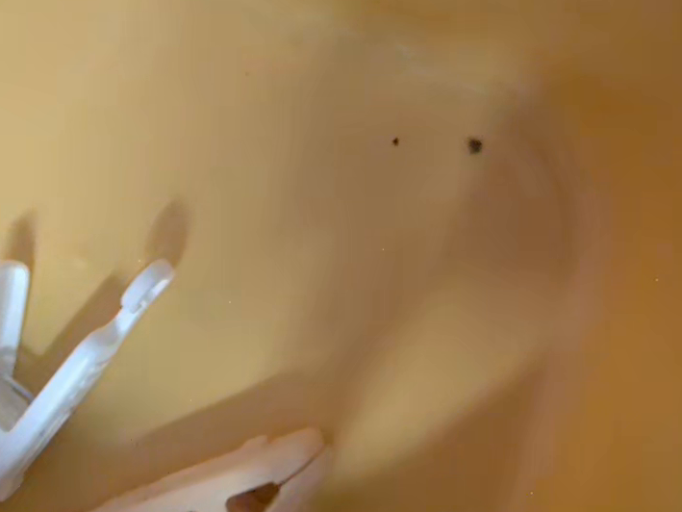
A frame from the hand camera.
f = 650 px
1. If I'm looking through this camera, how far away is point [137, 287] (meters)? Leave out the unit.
0.146
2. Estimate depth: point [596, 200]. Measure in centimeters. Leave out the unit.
13.0
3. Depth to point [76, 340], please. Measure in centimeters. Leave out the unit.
15.4
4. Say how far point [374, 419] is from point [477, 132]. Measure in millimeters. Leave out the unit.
60
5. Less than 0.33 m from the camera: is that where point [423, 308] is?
Yes.
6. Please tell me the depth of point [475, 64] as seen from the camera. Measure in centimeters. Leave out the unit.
13.0
